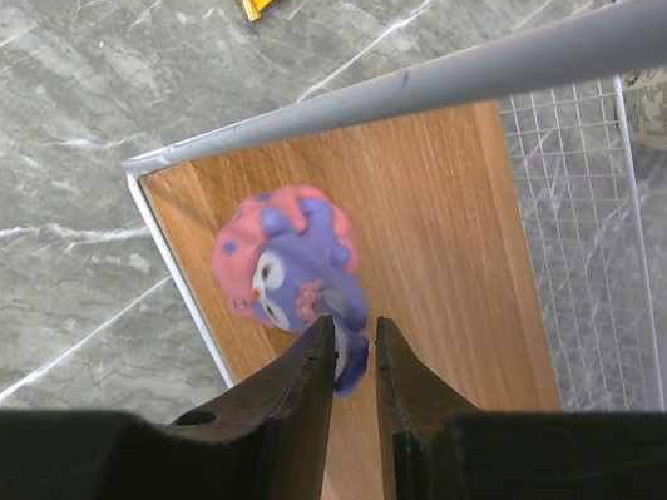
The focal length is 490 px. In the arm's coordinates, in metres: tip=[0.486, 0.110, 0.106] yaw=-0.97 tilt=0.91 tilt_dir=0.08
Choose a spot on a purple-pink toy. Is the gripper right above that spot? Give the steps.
Purple-pink toy: at (285, 250)
Where the gripper would land: (353, 326)
Error right in the image: about -0.011 m
Error up in the image: about 0.022 m
Image right, in the arm's axes = (cos(yaw), sin(yaw)) = (cos(-0.97), sin(-0.97)) = (0.565, -0.825)
Image up, in the arm's axes = (-sin(yaw), cos(yaw)) = (0.825, 0.565)
Move = error right * image right + error up * image up = -0.011 * (0.565, -0.825) + 0.022 * (0.825, 0.565) = (0.012, 0.022) m
Target = tip + move = (0.486, 0.110) + (0.012, 0.022) = (0.498, 0.132) m
Distance to move = sqrt(0.012^2 + 0.022^2) = 0.025 m
Lined up (within 0.02 m)? 0.025 >= 0.02, so no
